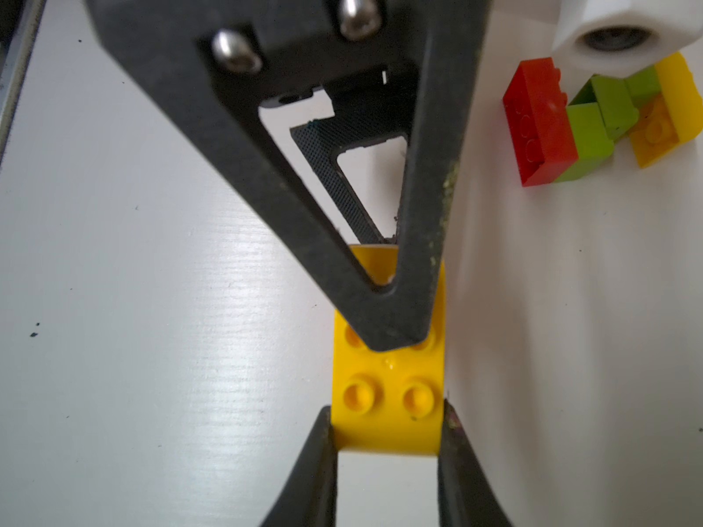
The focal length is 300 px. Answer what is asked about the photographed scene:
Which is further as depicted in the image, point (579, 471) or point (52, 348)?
point (52, 348)

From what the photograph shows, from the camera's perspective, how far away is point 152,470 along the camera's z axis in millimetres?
179

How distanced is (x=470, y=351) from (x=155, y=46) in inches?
6.87

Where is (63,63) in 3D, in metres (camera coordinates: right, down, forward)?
(-0.203, -0.132, 0.232)

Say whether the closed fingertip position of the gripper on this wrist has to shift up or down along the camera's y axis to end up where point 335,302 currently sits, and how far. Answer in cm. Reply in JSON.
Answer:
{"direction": "up", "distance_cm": 4.1}

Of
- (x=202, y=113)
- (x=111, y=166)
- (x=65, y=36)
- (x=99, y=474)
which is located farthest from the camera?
(x=65, y=36)

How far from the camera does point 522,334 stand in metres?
0.165

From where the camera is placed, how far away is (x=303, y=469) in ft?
0.237

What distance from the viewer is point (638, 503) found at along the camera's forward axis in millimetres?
144

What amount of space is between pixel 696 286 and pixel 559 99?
135 mm

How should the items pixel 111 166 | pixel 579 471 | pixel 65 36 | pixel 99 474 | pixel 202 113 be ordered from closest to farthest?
1. pixel 202 113
2. pixel 579 471
3. pixel 99 474
4. pixel 111 166
5. pixel 65 36

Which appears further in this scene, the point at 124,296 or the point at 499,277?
the point at 124,296

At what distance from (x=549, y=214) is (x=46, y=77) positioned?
0.356m

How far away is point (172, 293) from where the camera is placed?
195mm

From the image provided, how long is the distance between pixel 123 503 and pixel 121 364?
7.0cm

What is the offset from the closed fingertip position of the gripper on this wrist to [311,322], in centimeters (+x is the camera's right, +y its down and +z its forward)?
(-3.4, -1.7, 8.6)

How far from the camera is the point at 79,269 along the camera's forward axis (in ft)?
0.671

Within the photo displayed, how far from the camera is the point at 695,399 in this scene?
0.486 ft

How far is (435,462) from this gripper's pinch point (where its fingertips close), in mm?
92

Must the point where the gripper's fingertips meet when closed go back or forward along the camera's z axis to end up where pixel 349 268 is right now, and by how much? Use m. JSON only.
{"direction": "back", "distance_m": 0.030}

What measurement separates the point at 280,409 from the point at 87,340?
0.124m

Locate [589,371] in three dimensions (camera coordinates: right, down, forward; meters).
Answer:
(0.138, 0.058, 0.157)

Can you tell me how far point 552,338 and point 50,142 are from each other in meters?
0.347

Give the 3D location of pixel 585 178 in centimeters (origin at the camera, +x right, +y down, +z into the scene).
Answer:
(15.2, -5.1, 17.6)

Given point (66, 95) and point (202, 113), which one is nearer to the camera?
point (202, 113)

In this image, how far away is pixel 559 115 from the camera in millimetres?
160

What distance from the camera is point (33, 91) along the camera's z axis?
231 mm
